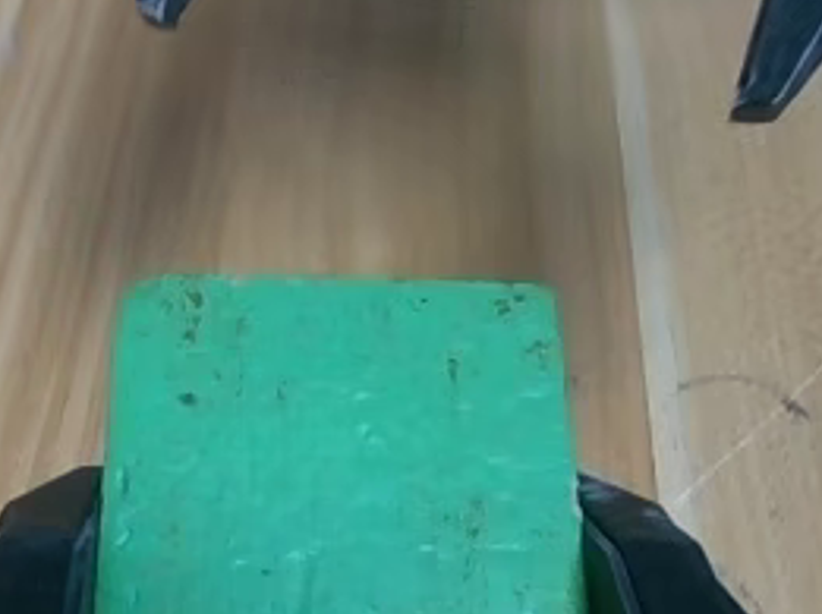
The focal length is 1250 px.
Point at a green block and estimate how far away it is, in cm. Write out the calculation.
Pixel: (344, 593)
Edges: (101, 535), (577, 544)
Apparent size = sqrt((577 - 101)^2 + (544 - 535)^2) = 476 px
True size: about 3.8 cm
Depth = focal length * true size / apparent size = 1250 * 3.8 / 476 = 10.0 cm
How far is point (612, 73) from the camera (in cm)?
27.2
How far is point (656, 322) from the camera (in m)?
0.229
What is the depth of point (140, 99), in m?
0.274
